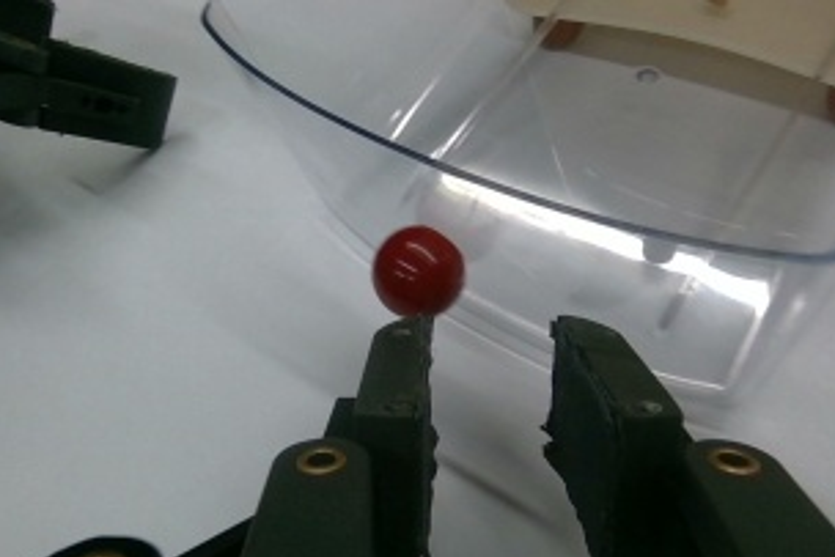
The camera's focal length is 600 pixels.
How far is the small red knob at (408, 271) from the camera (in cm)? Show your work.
Real size ≈ 1.7 cm
Edges: (372, 271), (465, 271)
Apparent size = 465 − 372 = 93 px
Distance = focal length × real size / apparent size = 600 × 1.7 / 93 = 11.0 cm
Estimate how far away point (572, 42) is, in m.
0.21
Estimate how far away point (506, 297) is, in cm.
14.8
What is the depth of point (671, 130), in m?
0.17
